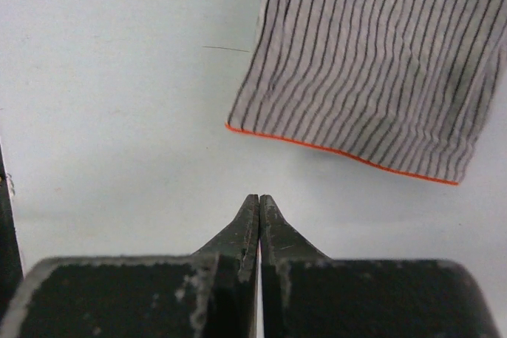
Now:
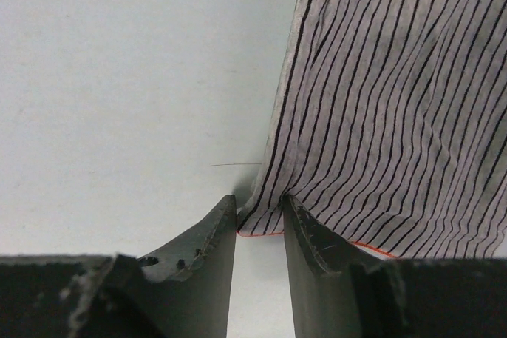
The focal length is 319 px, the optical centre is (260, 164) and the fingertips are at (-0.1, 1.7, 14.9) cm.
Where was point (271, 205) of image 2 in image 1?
[260, 90]
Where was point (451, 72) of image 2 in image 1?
out of view
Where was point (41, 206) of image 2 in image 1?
[46, 64]
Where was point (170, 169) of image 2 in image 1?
[168, 43]
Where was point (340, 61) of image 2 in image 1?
out of view
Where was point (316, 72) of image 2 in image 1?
out of view
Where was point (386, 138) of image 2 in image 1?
[362, 39]
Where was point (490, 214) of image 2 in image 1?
[459, 125]
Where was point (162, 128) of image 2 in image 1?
[164, 1]
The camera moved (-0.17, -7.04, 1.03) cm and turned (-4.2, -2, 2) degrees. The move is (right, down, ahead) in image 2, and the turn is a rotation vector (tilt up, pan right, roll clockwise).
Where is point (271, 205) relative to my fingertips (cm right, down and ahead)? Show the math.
Same point in image 1: (260, 90)
Lens distortion: small
With the camera's turn undone = (260, 90) rotated by (4.2, 2, -2) degrees = (268, 65)
Disparity in y = 65 − 205 = -140 px
Pixels from centre = 65 − 164 = -99 px
Depth = (focal length × move down − pixels from centre × move ahead) / disparity = (319 × (-7.04) − (-99) × 1.03) / (-140) = (-2245.76 − (-101.97)) / (-140) = -2143.79 / (-140) = 15.3 cm
Right of the camera = (x − centre x) × depth / focal length = (271 − 260) × 15.3 / 319 = 0.5 cm
Down from the camera = (y − centre y) × depth / focal length = (205 − 164) × 15.3 / 319 = 2.0 cm
Offset = (right, down, depth) − fingertips = (0.5, 2.0, 15.3) − (-0.1, 1.7, 14.9) = (0.6, 0.3, 0.4) cm
Would the fingertips close on that exact spot? yes
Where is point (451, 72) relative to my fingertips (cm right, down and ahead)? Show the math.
Same point in image 1: out of view, so can't triangulate
Depth ≈ 14.8 cm
Right of the camera = (x − centre x) × depth / focal length = (451 − 260) × 14.8 / 319 = 8.9 cm
Down from the camera = (y − centre y) × depth / focal length = (72 − 164) × 14.8 / 319 = -4.3 cm
Offset = (right, down, depth) − fingertips = (8.9, -4.3, 14.8) − (-0.1, 1.7, 14.9) = (9.0, -6.0, -0.1) cm
Would the fingertips close on that exact spot? no
